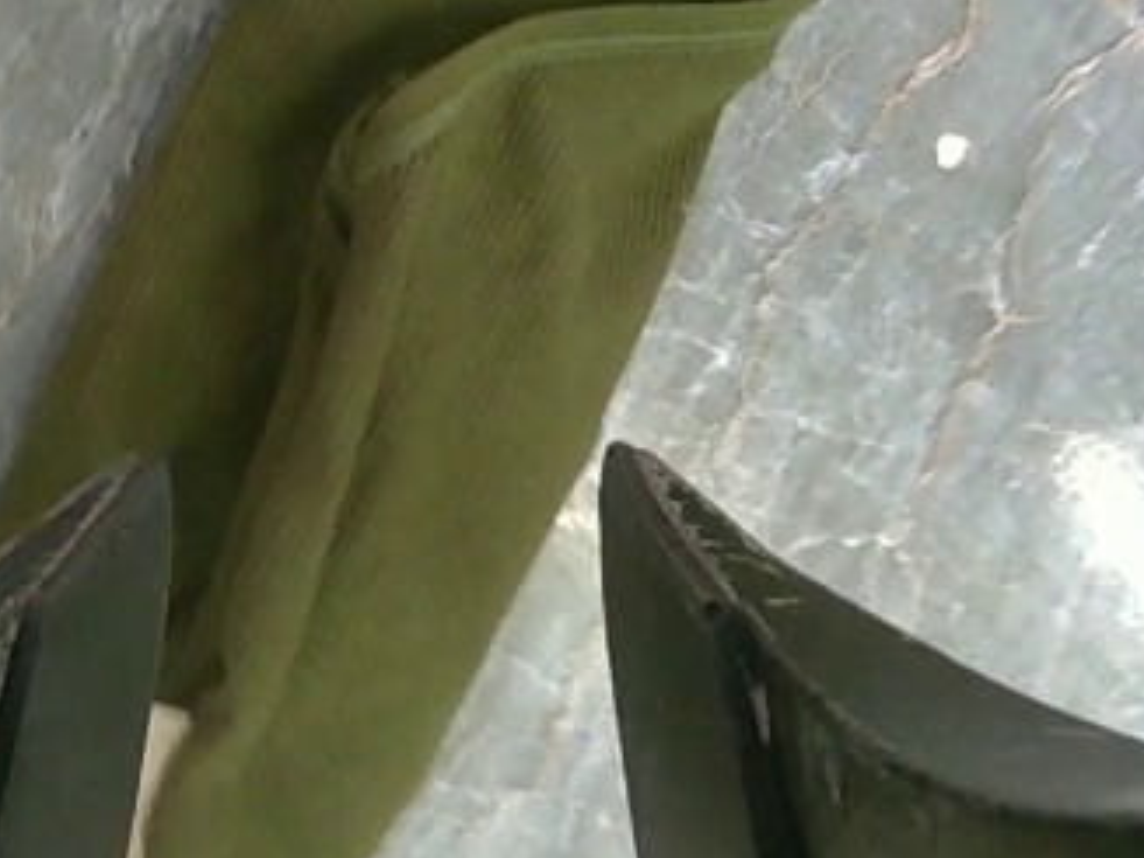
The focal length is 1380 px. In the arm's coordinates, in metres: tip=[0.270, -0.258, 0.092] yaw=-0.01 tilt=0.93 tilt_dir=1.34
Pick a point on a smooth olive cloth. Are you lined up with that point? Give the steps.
Smooth olive cloth: pixel (365, 306)
Going straight down, the gripper lands at: (281, 443)
Error right in the image ~ 0.014 m
Error up in the image ~ 0.020 m
Image right, in the arm's axes = (cos(yaw), sin(yaw)) = (cos(-0.01), sin(-0.01)) = (1.000, -0.010)
Image up, in the arm's axes = (-sin(yaw), cos(yaw)) = (0.010, 1.000)
Move = error right * image right + error up * image up = 0.014 * (1.000, -0.010) + 0.020 * (0.010, 1.000) = (0.014, 0.020) m
Target = tip + move = (0.270, -0.258) + (0.014, 0.020) = (0.284, -0.238) m
Length of the move = sqrt(0.014**2 + 0.020**2) = 0.024 m
Lined up (within 0.02 m)? 0.024 >= 0.02, so no
